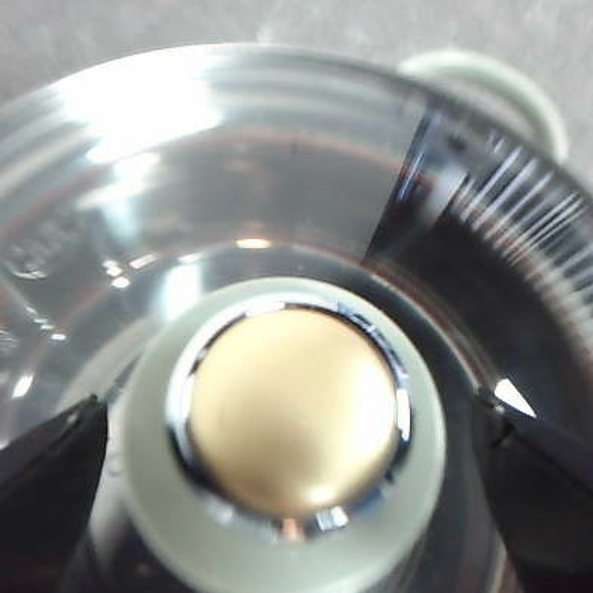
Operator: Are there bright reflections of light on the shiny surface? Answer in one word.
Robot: Yes
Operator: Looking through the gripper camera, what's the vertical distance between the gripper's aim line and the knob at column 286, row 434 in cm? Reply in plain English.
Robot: Offset is 0.2 centimetres down.
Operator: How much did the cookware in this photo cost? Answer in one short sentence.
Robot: I can't tell what it cost from the photo.
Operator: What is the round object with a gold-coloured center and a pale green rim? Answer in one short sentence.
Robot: It is the knob of a lid.
